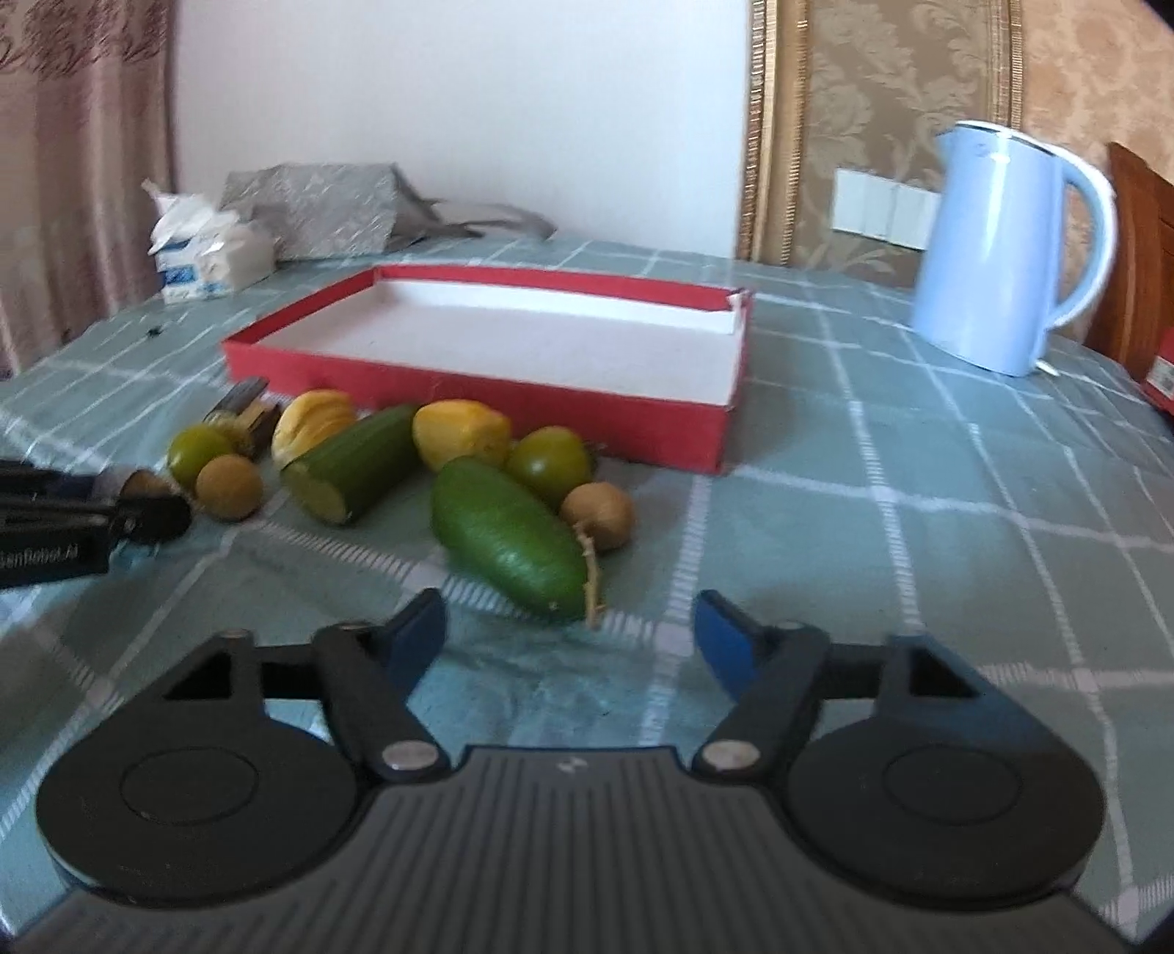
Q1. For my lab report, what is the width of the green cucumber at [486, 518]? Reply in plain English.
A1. Width-wise, the green cucumber at [486, 518] comes in at 3.1 centimetres.

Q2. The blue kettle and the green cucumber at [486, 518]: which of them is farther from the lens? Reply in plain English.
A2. Of the blue kettle and the green cucumber at [486, 518], the more distant from the viewpoint is the blue kettle.

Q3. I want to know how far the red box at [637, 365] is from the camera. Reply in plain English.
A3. In this image, the depth of the red box at [637, 365] is roughly 33.4 centimetres.

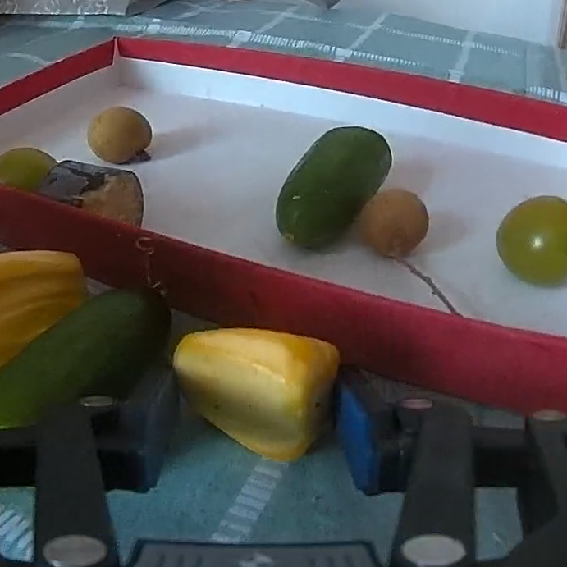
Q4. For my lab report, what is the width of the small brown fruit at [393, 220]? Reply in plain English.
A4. Width-wise, the small brown fruit at [393, 220] comes in at 2.6 centimetres.

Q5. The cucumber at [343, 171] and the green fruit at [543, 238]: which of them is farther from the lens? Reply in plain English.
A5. Of the cucumber at [343, 171] and the green fruit at [543, 238], the more distant from the viewpoint is the cucumber.

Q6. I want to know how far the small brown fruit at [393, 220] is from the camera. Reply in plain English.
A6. In this image, the depth of the small brown fruit at [393, 220] is roughly 22.9 centimetres.

